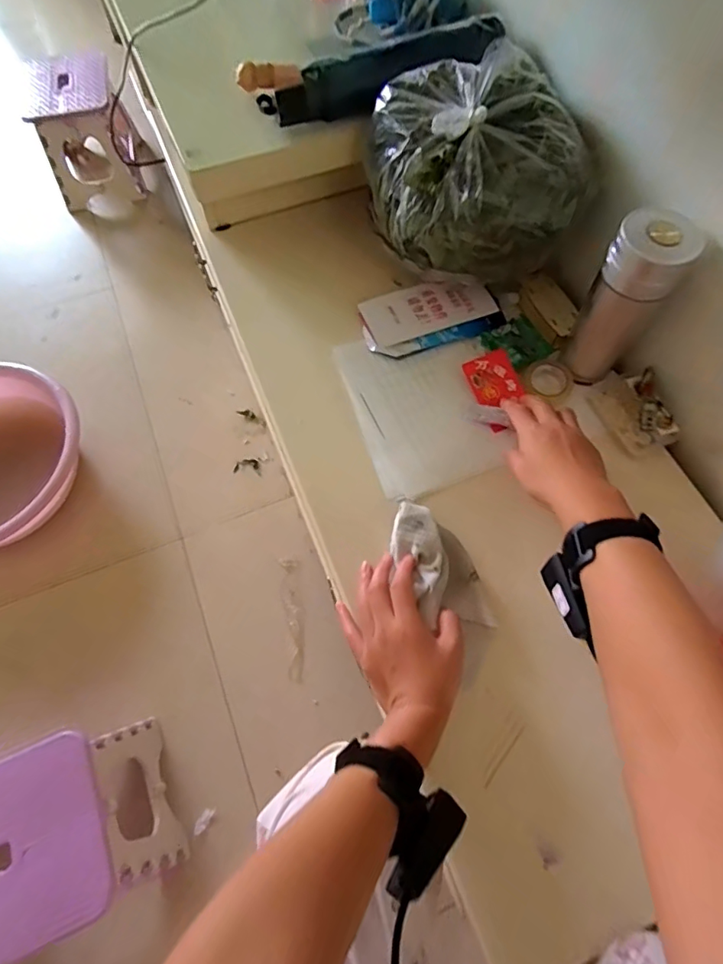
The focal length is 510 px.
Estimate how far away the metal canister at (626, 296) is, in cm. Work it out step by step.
Endpoints: (680, 214), (565, 367)
Actual size ≈ 19.7 cm
Size in the image = sqrt((680 - 565)^2 + (367 - 214)^2) = 191 px
Distance = focal length * actual size / size in the image = 510 * 19.7 / 191 = 52.6 cm
